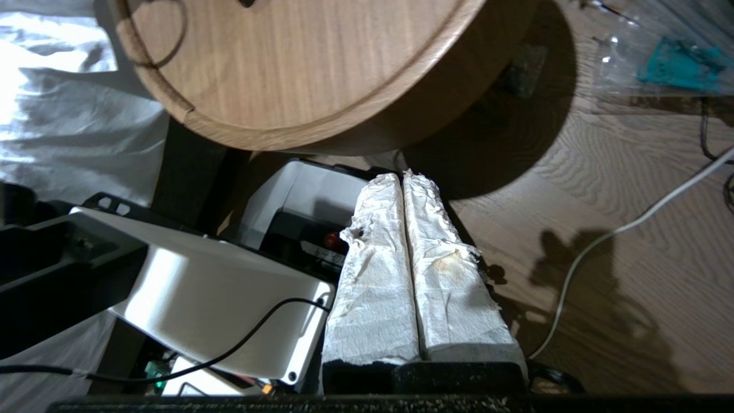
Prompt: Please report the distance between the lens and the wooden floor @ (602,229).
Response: 73.3 centimeters.

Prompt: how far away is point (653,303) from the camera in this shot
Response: 71.2 centimeters.

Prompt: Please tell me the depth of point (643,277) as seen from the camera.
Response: 71.3 centimeters.

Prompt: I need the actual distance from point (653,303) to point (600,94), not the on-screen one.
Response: 41.8 centimeters.

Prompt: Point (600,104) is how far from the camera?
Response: 70.8 centimeters.

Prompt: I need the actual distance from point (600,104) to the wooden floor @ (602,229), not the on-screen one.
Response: 24.5 centimeters.

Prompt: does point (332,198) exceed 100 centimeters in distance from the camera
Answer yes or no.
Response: No.

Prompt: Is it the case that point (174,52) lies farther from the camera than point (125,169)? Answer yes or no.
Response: No.

